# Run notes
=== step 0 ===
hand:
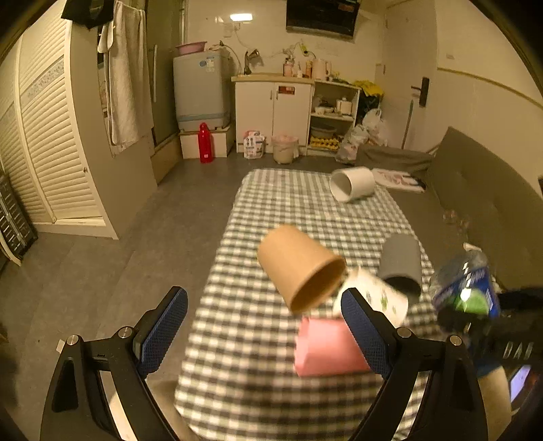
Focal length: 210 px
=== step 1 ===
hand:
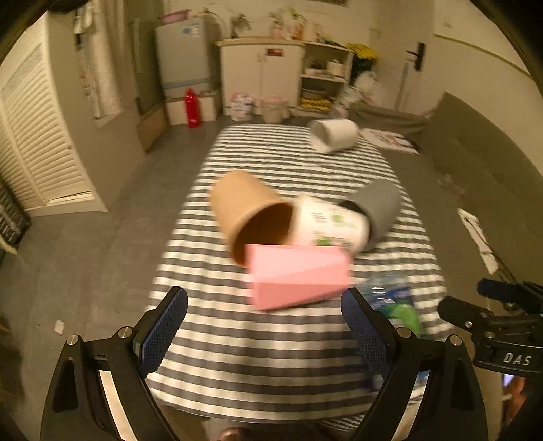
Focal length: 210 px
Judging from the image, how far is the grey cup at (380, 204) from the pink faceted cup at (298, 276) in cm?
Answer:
14.0 cm
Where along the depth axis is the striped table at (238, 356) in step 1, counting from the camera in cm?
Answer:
17.6 cm
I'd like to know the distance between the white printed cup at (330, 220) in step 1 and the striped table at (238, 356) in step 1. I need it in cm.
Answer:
16.7 cm
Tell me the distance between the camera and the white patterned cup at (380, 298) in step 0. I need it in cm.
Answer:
19.9 cm
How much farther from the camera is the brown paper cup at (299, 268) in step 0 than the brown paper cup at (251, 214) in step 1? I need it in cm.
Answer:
2.8 cm
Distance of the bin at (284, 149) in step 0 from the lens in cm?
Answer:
171.3 cm
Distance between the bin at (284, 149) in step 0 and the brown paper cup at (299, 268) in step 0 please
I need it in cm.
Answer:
168.8 cm
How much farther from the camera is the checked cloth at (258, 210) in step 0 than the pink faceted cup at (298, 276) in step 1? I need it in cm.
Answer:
24.0 cm
